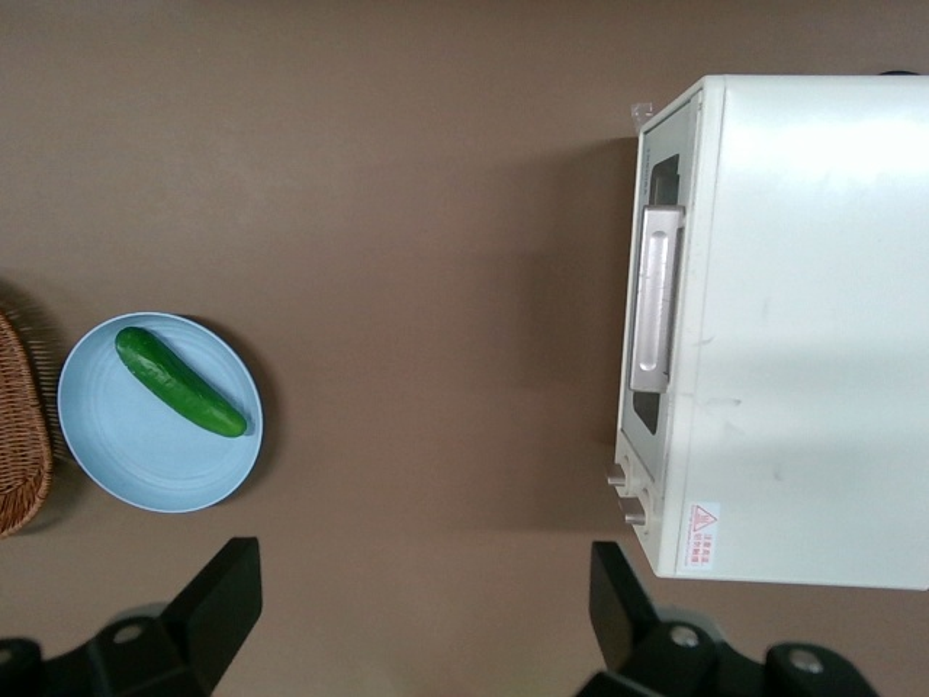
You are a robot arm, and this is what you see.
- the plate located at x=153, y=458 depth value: 63 cm
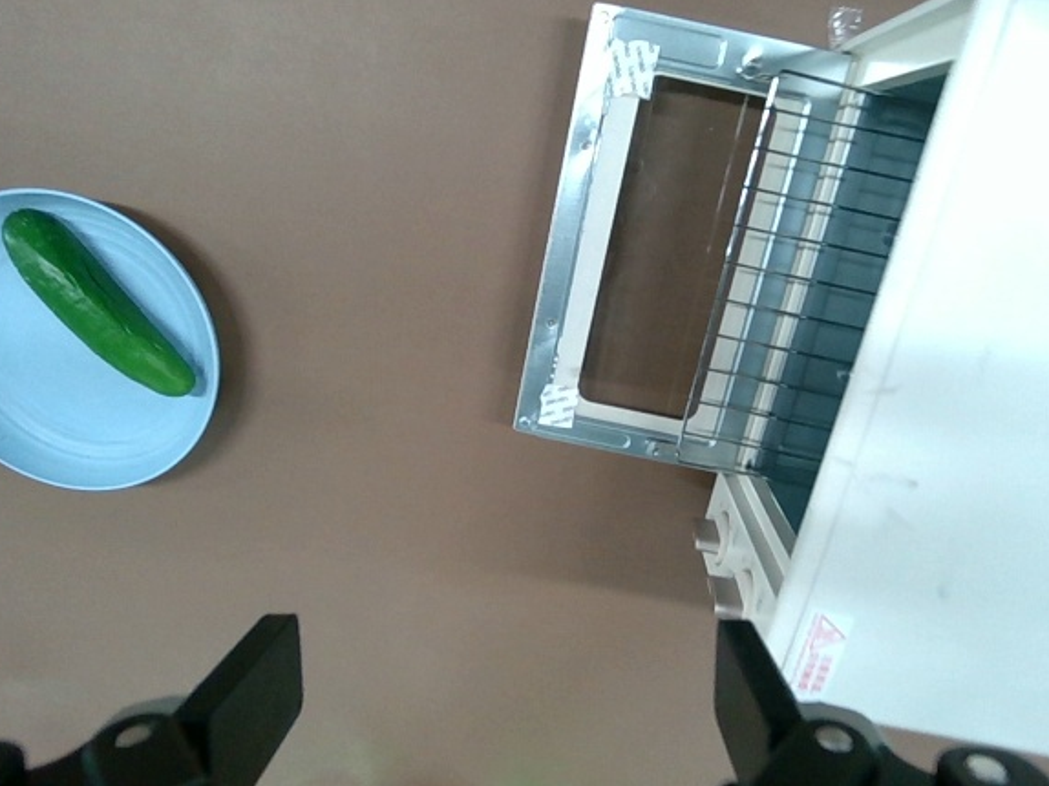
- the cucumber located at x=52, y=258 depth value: 48 cm
